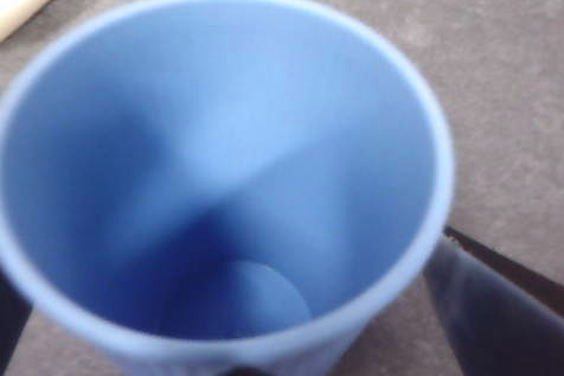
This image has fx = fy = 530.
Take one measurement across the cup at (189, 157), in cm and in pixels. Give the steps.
True size ≈ 7.8 cm
Edge pixels: (45, 49), (386, 306)
Size in the image = √((386 - 45)² + (306 - 49)²) = 427 px
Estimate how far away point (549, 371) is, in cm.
8.9
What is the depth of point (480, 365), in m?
0.107
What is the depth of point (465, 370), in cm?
11.3
